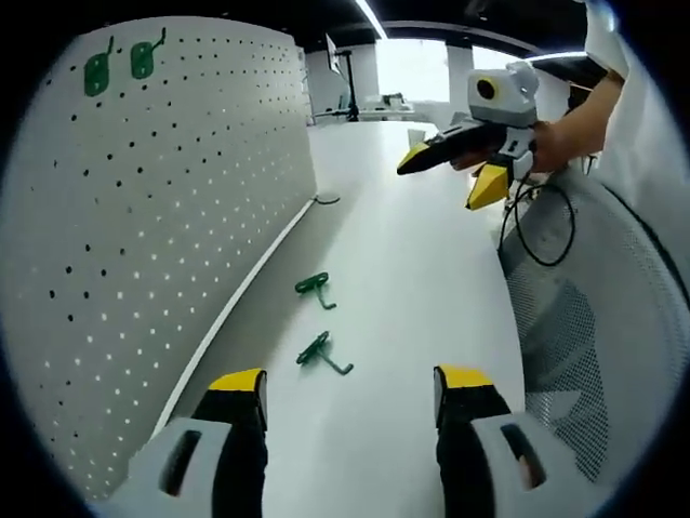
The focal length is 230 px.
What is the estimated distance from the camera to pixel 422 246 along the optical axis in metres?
0.33

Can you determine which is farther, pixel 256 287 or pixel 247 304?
pixel 256 287

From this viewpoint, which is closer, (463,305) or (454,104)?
(463,305)

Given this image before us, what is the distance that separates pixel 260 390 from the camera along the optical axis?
3.45 inches

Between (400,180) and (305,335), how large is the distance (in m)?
0.46

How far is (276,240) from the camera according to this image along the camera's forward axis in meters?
0.37

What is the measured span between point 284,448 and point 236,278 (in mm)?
217

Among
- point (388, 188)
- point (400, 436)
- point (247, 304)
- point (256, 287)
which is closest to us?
point (400, 436)

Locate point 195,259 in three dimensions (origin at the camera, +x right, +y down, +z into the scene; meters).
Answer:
(-0.163, -0.001, 0.211)

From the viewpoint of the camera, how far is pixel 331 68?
1398 mm

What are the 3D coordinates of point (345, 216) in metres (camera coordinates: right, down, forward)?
(0.001, -0.078, 0.421)

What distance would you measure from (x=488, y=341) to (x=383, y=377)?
0.12m

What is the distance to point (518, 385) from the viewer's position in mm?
152

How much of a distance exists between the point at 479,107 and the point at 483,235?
22.5cm

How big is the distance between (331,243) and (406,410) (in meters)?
0.26

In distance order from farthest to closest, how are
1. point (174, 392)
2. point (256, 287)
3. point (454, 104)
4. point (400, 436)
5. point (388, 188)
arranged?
point (454, 104), point (388, 188), point (256, 287), point (174, 392), point (400, 436)

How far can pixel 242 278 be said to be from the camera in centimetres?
29.6

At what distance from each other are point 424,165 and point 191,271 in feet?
0.91

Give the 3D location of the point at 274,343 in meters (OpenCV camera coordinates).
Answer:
(-0.077, 0.091, 0.229)

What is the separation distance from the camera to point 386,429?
151 mm

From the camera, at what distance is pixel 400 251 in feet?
1.07

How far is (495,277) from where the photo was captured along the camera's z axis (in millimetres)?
265

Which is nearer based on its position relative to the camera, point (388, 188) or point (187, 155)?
point (187, 155)
